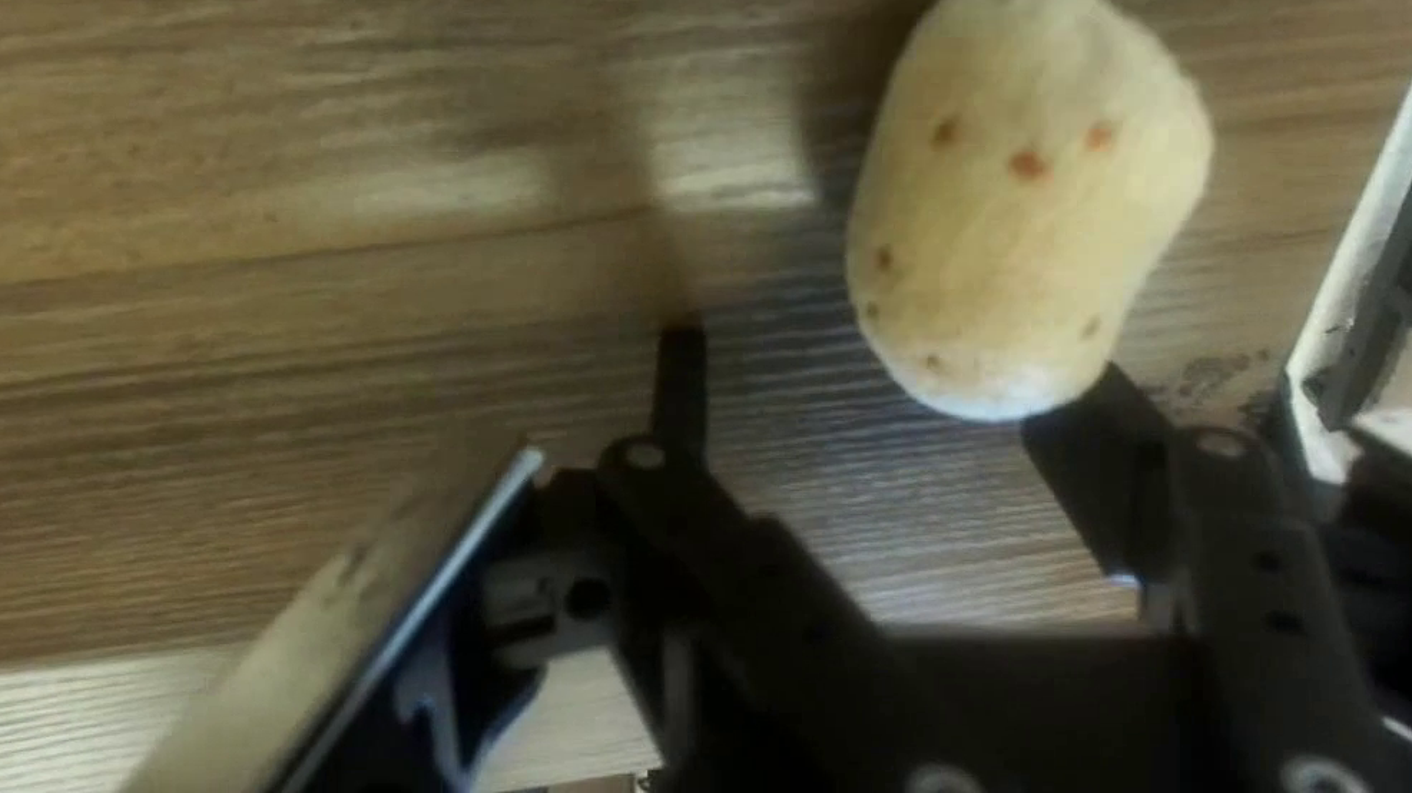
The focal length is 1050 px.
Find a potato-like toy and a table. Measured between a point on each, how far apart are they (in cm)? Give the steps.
Potato-like toy: pixel (1028, 206), depth ≈ 11.8 cm
Table: pixel (224, 108), depth ≈ 12.7 cm
Offset across the image ≈ 9.5 cm
Depth offset = 12.7 - 11.8 = 0.9 cm
Distance = sqrt(offset across the image^2 + depth offset^2) = sqrt(9.5^2 + 0.9^2) = 9.5 cm
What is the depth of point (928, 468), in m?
0.191
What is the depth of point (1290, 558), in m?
0.095
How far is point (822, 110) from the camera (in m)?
0.139
